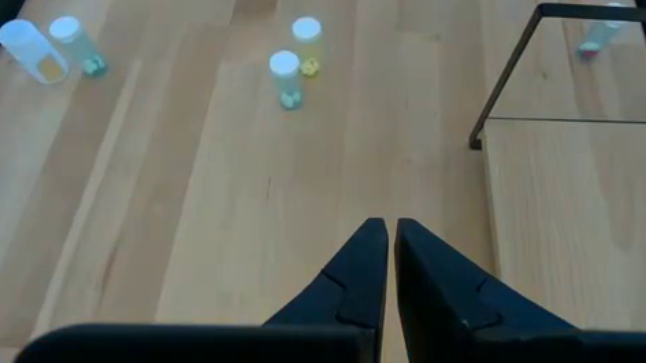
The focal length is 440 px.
How far must you still advance to be level with the round white cap located at (305, 28)? (Unit: metres) Round it. Number only.
0.34
Give the horizontal offset in the image from the fingertips to the round white cap located at (305, 28). (Unit: metres) Round it.
left: 0.05
Is moving up or moving down in the wrist cam view what aims the gripper at the round white cap located at (305, 28)?
up
